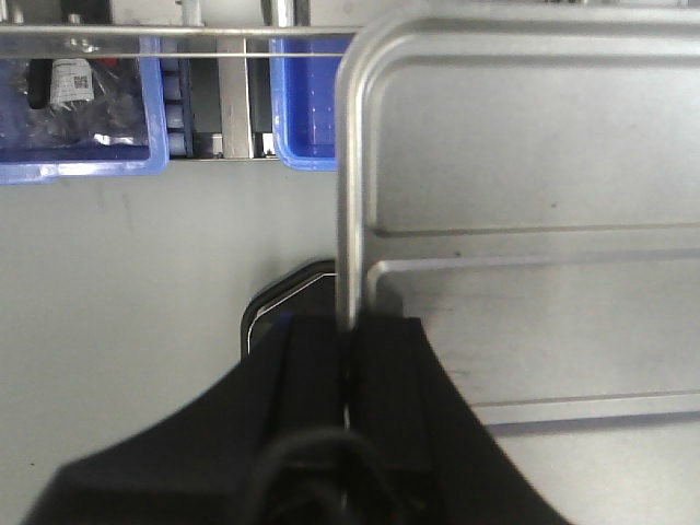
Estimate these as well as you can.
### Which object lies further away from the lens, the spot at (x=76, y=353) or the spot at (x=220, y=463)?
the spot at (x=76, y=353)

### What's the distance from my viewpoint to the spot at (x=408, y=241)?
12.0 centimeters

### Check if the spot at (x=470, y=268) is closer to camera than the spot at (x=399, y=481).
no

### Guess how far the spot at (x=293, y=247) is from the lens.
103.8 centimeters

